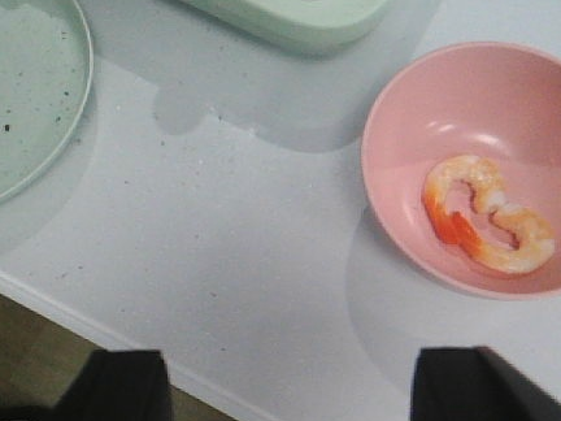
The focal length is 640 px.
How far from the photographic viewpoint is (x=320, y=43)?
1.133ft

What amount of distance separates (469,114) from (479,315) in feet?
0.359

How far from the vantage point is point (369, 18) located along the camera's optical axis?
340 millimetres

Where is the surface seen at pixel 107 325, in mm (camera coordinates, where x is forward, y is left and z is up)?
(333, 91, -60)

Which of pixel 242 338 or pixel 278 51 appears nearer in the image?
pixel 242 338

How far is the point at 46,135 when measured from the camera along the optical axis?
0.364 m

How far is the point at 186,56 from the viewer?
1.286 feet

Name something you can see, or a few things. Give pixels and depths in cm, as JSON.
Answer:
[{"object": "pink bowl", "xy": [500, 83], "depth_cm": 34.4}]

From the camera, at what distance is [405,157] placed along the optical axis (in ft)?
1.165

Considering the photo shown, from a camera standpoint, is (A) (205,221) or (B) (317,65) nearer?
(A) (205,221)

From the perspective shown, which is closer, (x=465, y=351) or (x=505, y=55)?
(x=465, y=351)

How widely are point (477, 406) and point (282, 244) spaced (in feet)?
0.854

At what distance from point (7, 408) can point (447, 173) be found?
0.967 m

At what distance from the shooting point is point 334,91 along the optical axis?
1.272 feet

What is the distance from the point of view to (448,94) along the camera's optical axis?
0.346 metres

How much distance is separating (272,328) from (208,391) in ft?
0.150

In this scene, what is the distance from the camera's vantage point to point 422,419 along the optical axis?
10.5 centimetres

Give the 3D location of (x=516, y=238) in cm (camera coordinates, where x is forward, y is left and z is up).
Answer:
(34.6, -12.7, -1.5)
